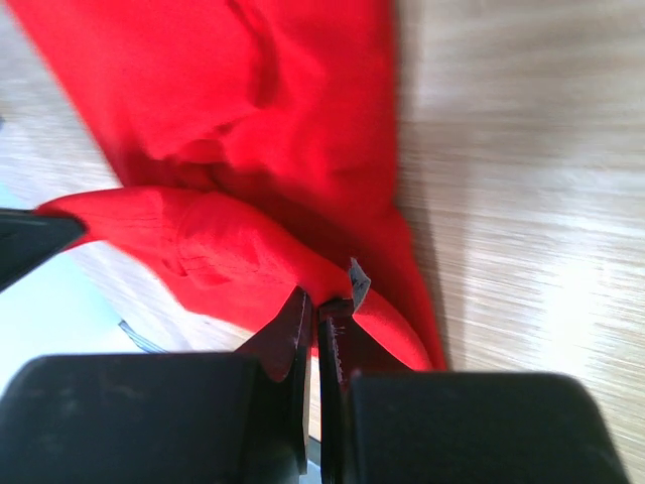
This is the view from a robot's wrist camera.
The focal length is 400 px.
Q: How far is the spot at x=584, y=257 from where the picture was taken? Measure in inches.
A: 5.4 in
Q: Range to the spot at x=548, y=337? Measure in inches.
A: 6.7 in
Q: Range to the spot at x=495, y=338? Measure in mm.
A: 190 mm
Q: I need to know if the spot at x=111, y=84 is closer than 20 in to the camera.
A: yes
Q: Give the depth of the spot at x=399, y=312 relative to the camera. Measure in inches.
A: 7.5 in
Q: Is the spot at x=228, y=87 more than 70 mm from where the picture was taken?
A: yes
